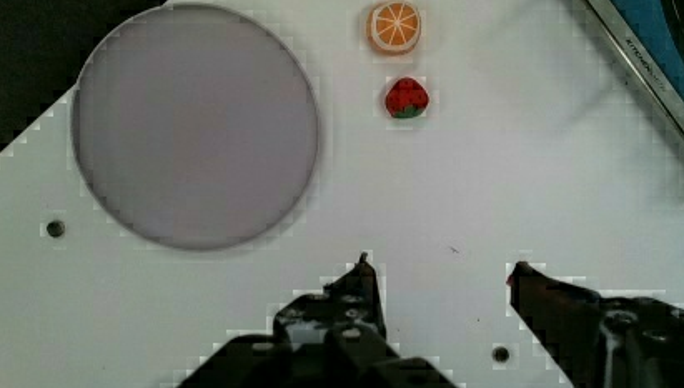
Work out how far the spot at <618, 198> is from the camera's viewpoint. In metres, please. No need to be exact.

The depth is 0.53 metres.

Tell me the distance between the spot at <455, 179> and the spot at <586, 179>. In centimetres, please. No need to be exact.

Around 13 centimetres, point to point.

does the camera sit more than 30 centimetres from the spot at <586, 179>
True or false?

true

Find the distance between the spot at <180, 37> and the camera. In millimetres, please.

504 millimetres or so.

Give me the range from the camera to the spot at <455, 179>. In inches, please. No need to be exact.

About 21 inches from the camera.

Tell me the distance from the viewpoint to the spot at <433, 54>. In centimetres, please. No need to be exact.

It's roughly 53 centimetres from the lens.

